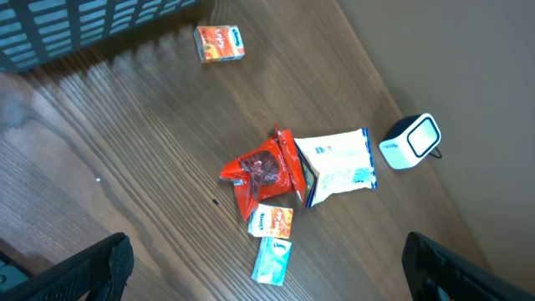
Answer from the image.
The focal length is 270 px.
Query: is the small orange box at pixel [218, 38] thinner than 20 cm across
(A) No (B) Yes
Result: (B) Yes
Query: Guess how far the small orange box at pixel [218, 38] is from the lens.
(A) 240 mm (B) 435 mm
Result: (B) 435 mm
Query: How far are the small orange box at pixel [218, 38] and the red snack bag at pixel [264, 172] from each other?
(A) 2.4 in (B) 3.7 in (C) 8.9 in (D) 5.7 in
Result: (C) 8.9 in
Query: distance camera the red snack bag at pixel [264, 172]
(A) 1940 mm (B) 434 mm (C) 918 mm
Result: (B) 434 mm
